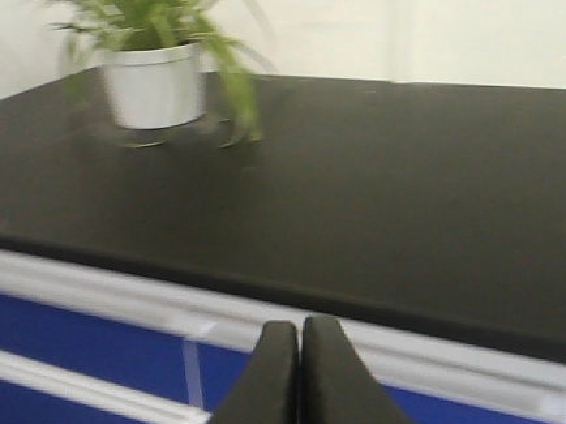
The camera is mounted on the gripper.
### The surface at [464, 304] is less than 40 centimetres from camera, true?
No.

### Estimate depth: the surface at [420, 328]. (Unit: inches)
22.4 inches.

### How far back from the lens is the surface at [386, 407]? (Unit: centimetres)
8.4 centimetres.

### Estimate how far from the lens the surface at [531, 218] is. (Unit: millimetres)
638 millimetres.

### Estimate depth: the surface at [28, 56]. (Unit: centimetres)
130.1 centimetres.

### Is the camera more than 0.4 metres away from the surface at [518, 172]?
Yes.

